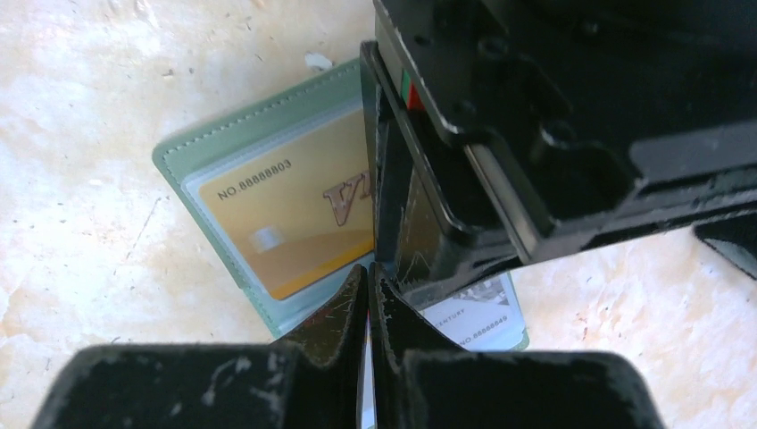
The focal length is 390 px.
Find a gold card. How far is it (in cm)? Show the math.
Location: (287, 203)
Opposite edges: (277, 147), (336, 269)
Span in the image = √((336 − 277)² + (269 − 147)²) = 136 px
Real span ≈ 5.0 cm
Distance = focal length × real span / span in the image = 390 × 5.0 / 136 = 14.3 cm
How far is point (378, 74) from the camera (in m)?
0.09
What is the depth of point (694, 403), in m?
0.28
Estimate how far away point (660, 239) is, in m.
0.21
